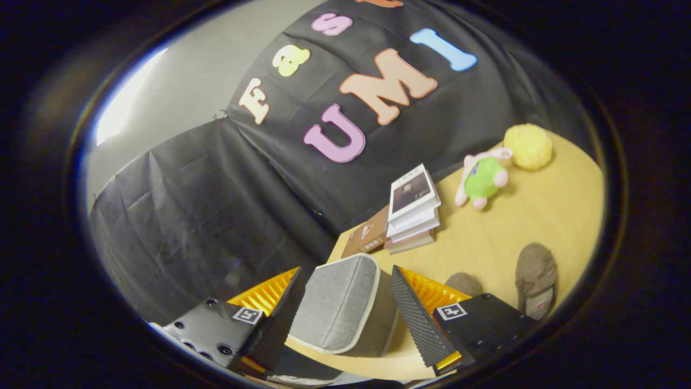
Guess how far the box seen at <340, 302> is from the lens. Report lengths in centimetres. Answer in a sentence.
That's 27.3 cm.
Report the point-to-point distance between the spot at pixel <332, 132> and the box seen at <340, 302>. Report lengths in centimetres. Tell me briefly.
Estimated: 86.0 cm.
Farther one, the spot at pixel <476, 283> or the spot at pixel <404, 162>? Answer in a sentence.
I think the spot at pixel <404, 162>.
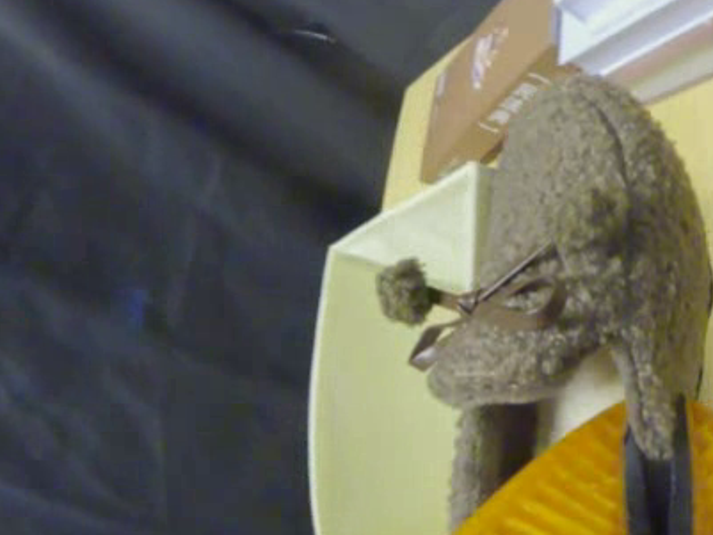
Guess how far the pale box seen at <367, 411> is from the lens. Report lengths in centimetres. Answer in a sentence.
That's 42.4 cm.
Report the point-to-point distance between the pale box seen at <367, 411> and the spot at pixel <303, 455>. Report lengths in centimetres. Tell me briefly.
Estimated: 49.4 cm.
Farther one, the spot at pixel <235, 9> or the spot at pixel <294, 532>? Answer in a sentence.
I think the spot at pixel <235, 9>.
